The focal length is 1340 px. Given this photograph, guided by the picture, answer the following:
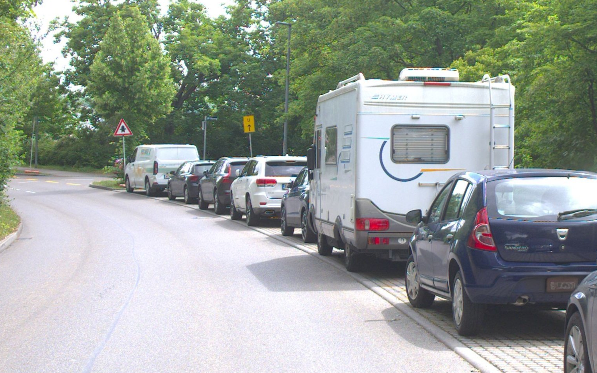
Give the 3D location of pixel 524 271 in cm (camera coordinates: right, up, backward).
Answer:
(198, -74, -1171)

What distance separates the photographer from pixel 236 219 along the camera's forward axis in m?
37.0

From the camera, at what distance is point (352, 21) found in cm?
4365

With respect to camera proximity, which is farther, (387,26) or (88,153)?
(88,153)

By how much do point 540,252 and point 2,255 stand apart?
1421 cm

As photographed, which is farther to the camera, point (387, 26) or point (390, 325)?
point (387, 26)

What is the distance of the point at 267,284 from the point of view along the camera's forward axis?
18.4m

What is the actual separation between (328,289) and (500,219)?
5909 millimetres

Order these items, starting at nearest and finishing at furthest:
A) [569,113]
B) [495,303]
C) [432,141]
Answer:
[495,303], [432,141], [569,113]

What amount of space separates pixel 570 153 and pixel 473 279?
1529 centimetres

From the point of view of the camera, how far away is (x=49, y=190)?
58.3 m

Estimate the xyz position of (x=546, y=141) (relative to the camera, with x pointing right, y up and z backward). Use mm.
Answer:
(5042, 920, -27164)

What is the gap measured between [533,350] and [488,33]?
32169 mm

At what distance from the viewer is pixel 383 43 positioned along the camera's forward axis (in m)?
42.6

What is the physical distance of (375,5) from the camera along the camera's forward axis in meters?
44.1

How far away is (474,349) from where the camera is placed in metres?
11.6

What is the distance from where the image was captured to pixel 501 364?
10642 mm

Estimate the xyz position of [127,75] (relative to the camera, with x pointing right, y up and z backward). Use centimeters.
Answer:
(-739, 479, -5799)

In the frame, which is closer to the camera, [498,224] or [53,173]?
[498,224]

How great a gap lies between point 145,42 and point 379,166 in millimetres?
41526

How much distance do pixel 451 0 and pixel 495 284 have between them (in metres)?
33.1

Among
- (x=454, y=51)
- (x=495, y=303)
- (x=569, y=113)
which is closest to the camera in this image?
(x=495, y=303)

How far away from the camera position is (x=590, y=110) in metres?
27.8
